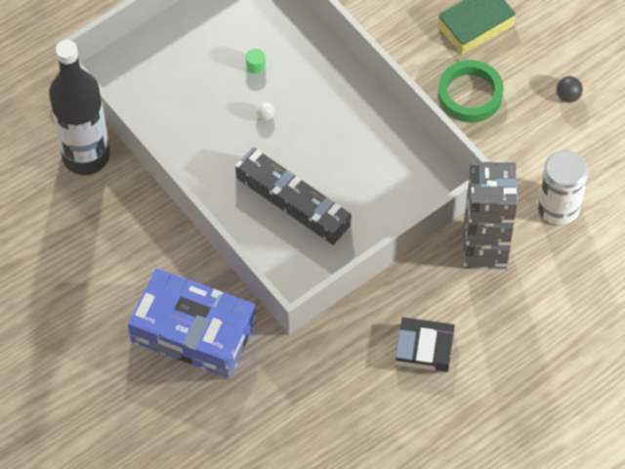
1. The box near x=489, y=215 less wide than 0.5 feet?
Yes.
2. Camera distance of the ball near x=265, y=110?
From the viewpoint of this photo, the ball near x=265, y=110 is 11.4 feet away.
